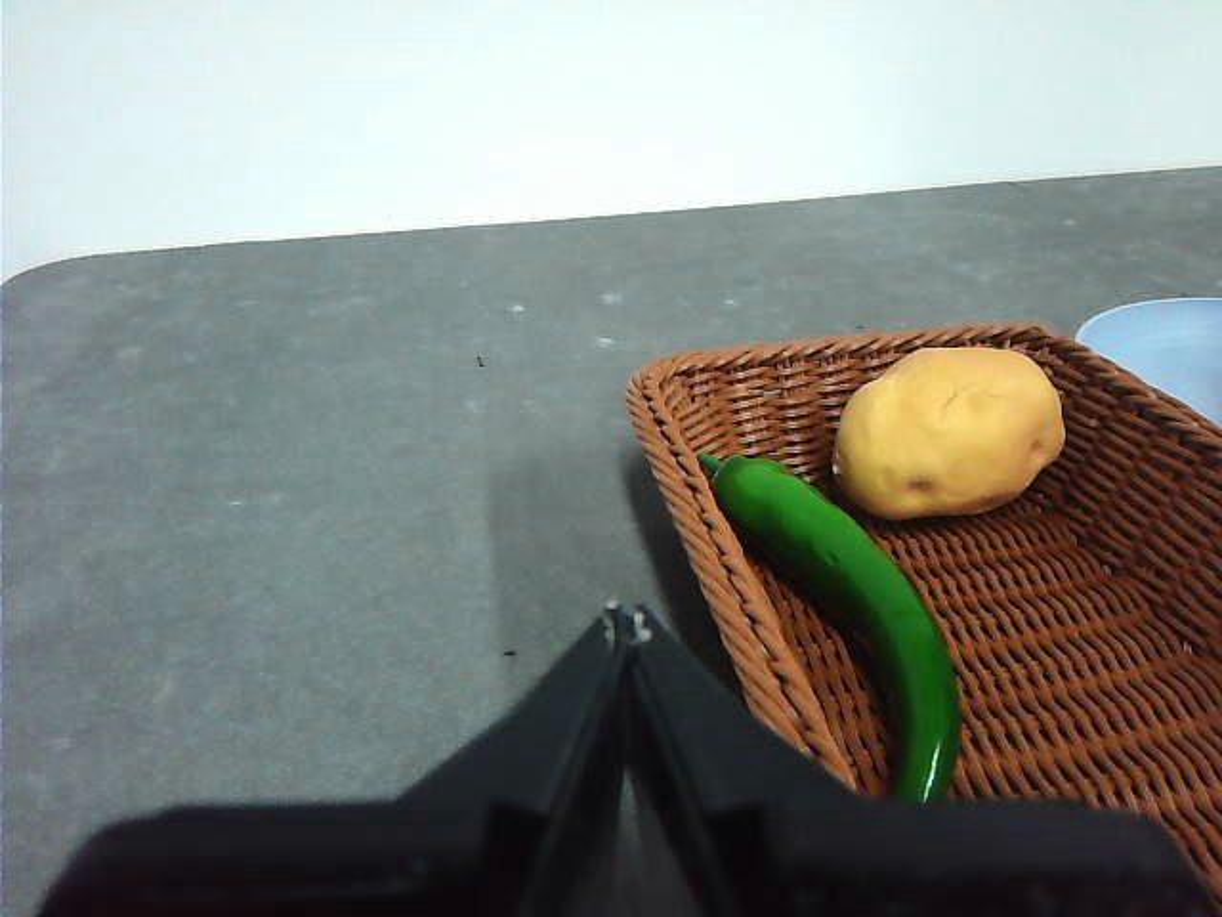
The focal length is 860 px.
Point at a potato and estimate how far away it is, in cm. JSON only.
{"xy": [957, 428], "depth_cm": 30.7}
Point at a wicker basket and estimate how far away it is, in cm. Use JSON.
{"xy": [1075, 597], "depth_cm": 30.4}
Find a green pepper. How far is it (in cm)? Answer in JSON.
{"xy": [783, 516], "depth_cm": 30.2}
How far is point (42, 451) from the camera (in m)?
0.426
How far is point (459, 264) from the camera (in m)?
0.653
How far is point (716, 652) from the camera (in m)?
0.299
